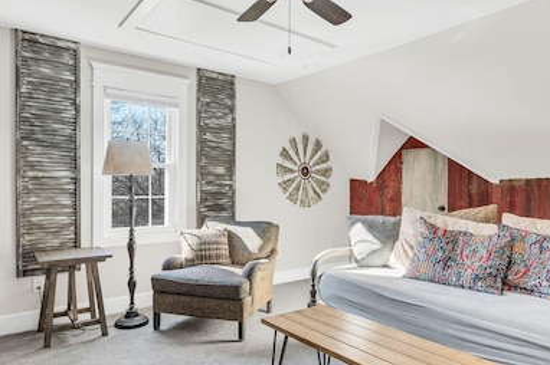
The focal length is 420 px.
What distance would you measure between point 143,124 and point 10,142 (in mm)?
1126

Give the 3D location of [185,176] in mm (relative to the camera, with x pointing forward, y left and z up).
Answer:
(4335, 906, 69)

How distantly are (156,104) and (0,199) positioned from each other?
1543 millimetres

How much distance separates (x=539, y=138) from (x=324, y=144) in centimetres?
252

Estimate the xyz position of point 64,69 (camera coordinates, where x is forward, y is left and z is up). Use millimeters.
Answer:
(3648, 1786, 963)

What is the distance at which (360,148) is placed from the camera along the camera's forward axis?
501cm

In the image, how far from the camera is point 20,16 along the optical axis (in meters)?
3.16

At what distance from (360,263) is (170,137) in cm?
226

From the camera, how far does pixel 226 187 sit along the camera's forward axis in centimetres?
463

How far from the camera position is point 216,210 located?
14.9 ft

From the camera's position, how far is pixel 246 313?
3267 mm

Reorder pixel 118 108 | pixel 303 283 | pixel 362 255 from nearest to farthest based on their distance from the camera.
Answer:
1. pixel 362 255
2. pixel 118 108
3. pixel 303 283

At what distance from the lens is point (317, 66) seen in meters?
4.20

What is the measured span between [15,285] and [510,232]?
148 inches

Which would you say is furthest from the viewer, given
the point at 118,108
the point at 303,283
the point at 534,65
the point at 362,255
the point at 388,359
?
the point at 303,283

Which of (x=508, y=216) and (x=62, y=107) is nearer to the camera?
(x=508, y=216)

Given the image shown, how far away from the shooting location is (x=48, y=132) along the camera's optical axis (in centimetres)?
357

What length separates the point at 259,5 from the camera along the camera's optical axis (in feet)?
7.37

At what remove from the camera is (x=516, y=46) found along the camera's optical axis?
2825 millimetres

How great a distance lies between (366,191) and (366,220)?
1940 mm

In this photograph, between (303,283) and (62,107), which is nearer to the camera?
(62,107)

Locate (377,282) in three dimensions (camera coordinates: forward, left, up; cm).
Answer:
(289, -71, -68)
